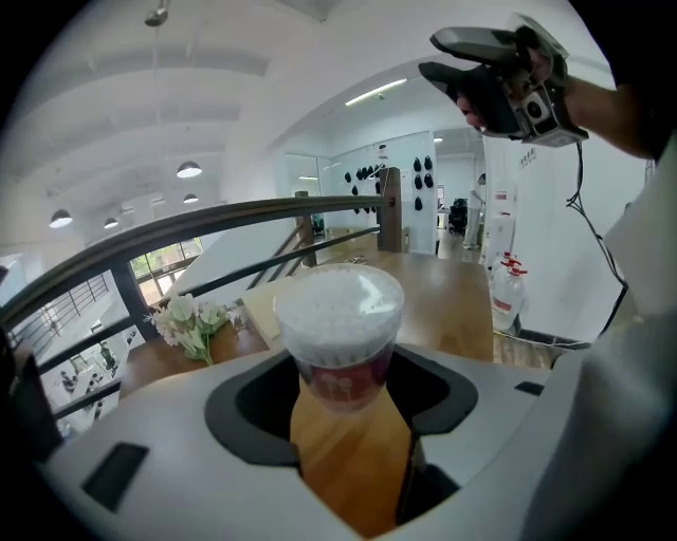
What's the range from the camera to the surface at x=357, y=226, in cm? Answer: 391 centimetres
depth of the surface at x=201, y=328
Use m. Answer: 0.27 metres
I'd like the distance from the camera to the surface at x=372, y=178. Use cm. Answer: 323 centimetres
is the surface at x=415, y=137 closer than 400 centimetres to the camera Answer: yes
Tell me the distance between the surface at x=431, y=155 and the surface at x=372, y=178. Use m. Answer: 1.30 metres
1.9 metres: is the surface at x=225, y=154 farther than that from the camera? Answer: yes
